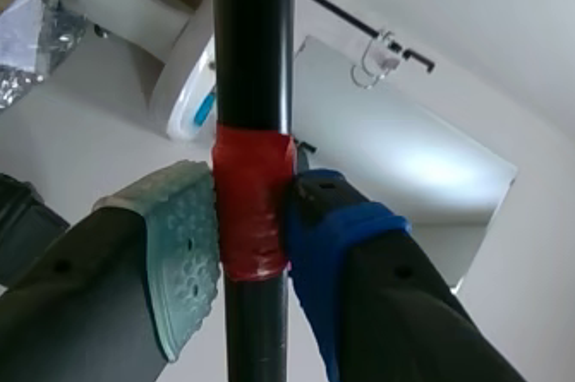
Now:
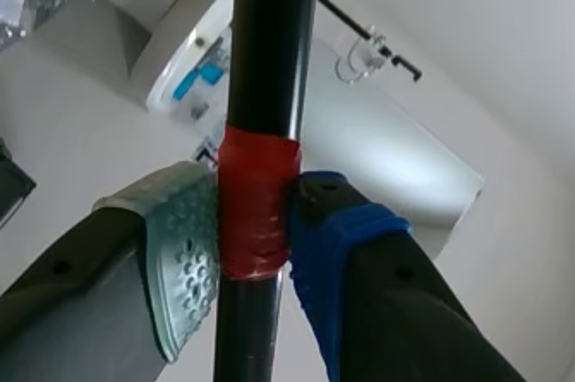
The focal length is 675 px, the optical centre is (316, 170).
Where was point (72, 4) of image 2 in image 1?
[85, 44]
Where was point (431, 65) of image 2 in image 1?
[445, 58]
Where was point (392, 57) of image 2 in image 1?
[402, 51]
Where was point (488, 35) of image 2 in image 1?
[498, 19]
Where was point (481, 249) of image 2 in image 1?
[522, 237]
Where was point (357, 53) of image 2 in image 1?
[371, 57]
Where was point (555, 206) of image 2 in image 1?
out of view
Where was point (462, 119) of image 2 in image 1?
[485, 109]
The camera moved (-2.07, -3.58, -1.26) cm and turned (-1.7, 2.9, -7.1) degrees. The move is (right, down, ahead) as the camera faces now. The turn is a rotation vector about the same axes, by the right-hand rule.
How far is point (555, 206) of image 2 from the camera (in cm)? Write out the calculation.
In image 1: out of view, so can't triangulate
Depth ≈ 268.1 cm
